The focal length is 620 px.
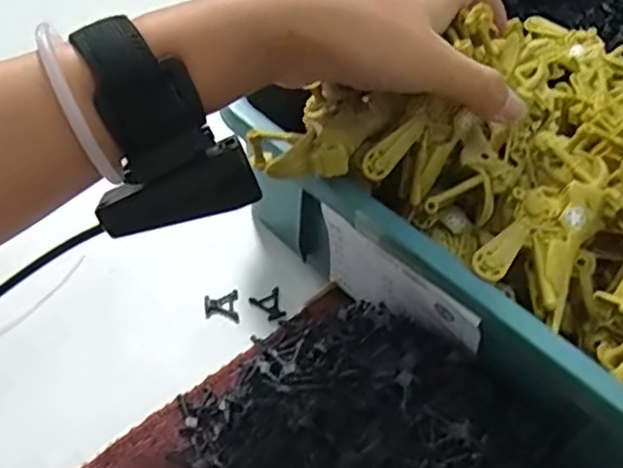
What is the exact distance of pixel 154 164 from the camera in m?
0.267

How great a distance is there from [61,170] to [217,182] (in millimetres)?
69

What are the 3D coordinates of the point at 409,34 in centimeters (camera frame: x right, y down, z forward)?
(4.1, -8.3, 26.1)

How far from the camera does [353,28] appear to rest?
25.2 centimetres

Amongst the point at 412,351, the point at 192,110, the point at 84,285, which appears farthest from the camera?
the point at 84,285

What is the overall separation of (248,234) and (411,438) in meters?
0.189

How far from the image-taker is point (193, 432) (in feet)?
1.071

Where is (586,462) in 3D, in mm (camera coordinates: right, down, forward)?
(134, 112, 305)

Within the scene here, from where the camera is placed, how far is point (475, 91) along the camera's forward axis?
288mm

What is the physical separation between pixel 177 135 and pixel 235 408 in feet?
0.487

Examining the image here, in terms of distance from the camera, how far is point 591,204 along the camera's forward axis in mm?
309

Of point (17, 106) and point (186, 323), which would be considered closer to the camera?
point (17, 106)

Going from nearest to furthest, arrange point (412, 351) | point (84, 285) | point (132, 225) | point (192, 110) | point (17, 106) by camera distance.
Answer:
1. point (17, 106)
2. point (192, 110)
3. point (132, 225)
4. point (412, 351)
5. point (84, 285)

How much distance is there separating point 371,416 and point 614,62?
35.1 centimetres

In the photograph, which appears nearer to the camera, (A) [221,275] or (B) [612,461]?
(B) [612,461]

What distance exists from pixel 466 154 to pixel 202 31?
162 millimetres

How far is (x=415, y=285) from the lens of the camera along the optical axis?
323 mm

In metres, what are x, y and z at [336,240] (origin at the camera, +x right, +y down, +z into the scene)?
(0.014, 0.004, 0.360)

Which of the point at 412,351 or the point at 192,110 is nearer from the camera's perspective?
the point at 192,110

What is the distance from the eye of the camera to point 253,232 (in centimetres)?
42.0

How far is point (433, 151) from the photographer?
0.315 metres

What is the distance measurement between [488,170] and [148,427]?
0.223 m

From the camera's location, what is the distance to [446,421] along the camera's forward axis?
0.906 feet
